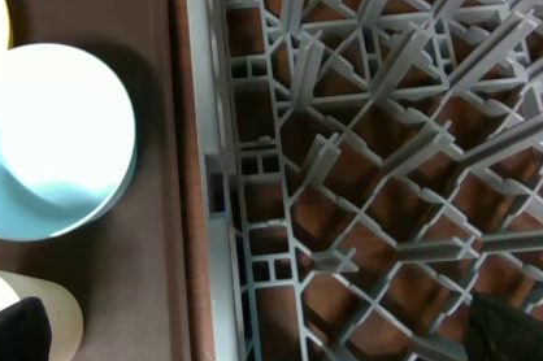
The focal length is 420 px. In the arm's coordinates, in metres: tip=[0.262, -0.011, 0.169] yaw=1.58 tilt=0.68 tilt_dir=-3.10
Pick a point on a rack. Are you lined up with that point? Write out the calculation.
Rack: at (421, 142)
Spot straight below the gripper: (255, 303)
Offset right in the image ≈ 0.082 m
Offset up in the image ≈ 0.080 m
Image right, in the arm's axes = (cos(yaw), sin(yaw)) = (cos(1.58), sin(1.58)) = (-0.009, 1.000)
Image up, in the arm's axes = (-sin(yaw), cos(yaw)) = (-1.000, -0.009)
Move = offset right × image right + offset up × image up = 0.082 × (-0.009, 1.000) + 0.080 × (-1.000, -0.009) = (-0.081, 0.081) m
New position = tip + move = (0.262, -0.011) + (-0.081, 0.081) = (0.181, 0.070) m
Distance to move = √((-0.081)² + 0.081²) = 0.115 m
Lined up (within 0.02 m)? 0.115 ≥ 0.02, so no
